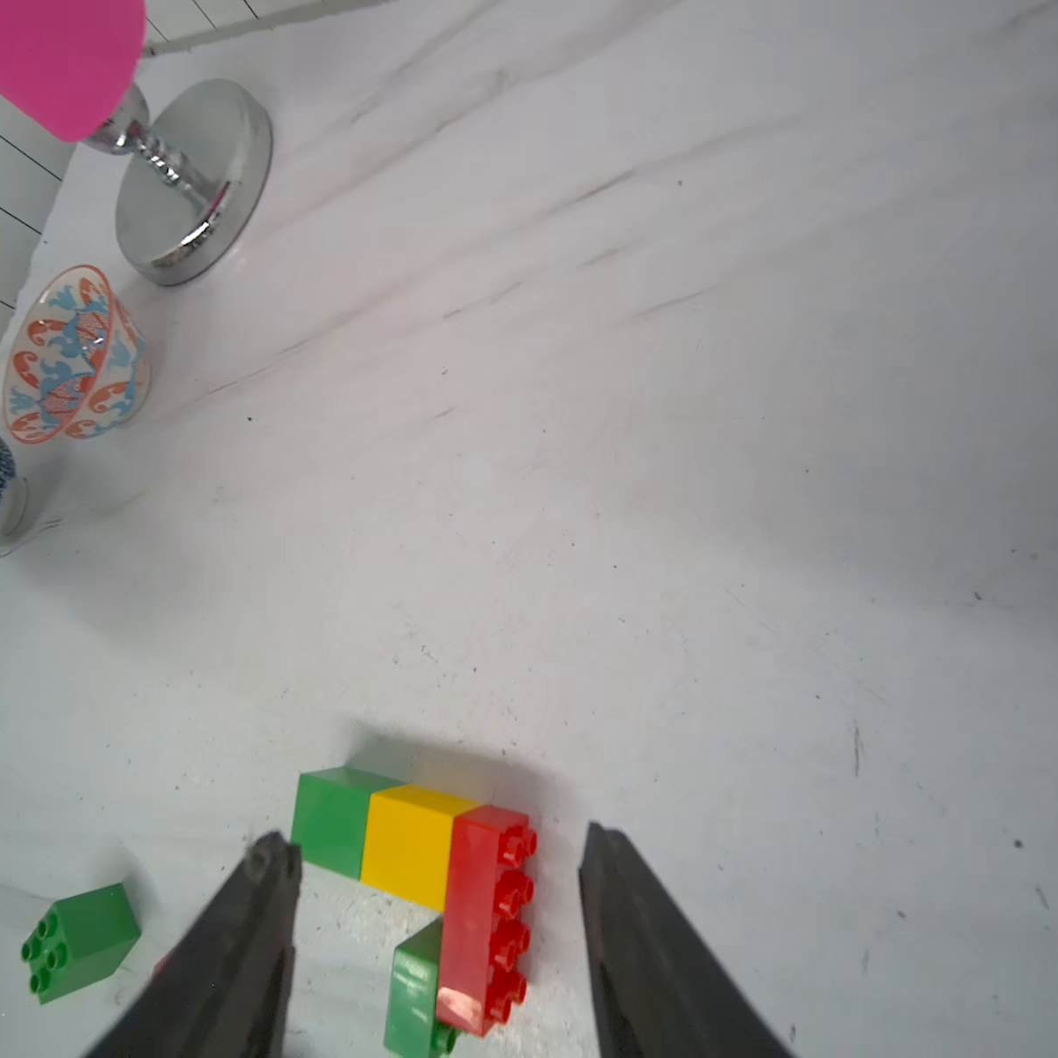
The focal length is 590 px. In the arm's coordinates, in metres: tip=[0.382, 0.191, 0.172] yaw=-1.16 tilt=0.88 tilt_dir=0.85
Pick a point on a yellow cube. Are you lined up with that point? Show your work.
Yellow cube: pixel (406, 843)
Spot straight below the gripper: (631, 791)
Offset right in the image ~ -0.083 m
Offset up in the image ~ -0.020 m
Image right, in the arm's axes = (cos(yaw), sin(yaw)) = (cos(-1.16), sin(-1.16)) = (0.399, -0.917)
Image up, in the arm's axes = (-sin(yaw), cos(yaw)) = (0.917, 0.399)
Move = offset right * image right + offset up * image up = -0.083 * (0.399, -0.917) + (-0.020) * (0.917, 0.399) = (-0.051, 0.068) m
New position = tip + move = (0.382, 0.191) + (-0.051, 0.068) = (0.331, 0.259) m
Length of the move = sqrt((-0.051)**2 + 0.068**2) = 0.085 m
Lined up (within 0.02 m)? 0.085 >= 0.02, so no
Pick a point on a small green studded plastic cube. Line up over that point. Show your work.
Small green studded plastic cube: pixel (78, 945)
Spot straight below the gripper: (631, 791)
Offset right in the image ~ -0.276 m
Offset up in the image ~ -0.080 m
Image right, in the arm's axes = (cos(yaw), sin(yaw)) = (cos(-1.16), sin(-1.16)) = (0.399, -0.917)
Image up, in the arm's axes = (-sin(yaw), cos(yaw)) = (0.917, 0.399)
Move = offset right * image right + offset up * image up = -0.276 * (0.399, -0.917) + (-0.080) * (0.917, 0.399) = (-0.183, 0.221) m
New position = tip + move = (0.382, 0.191) + (-0.183, 0.221) = (0.199, 0.412) m
Length of the move = sqrt((-0.183)**2 + 0.221**2) = 0.287 m
Lined up already (within 0.02 m)? 0.287 >= 0.02, so no
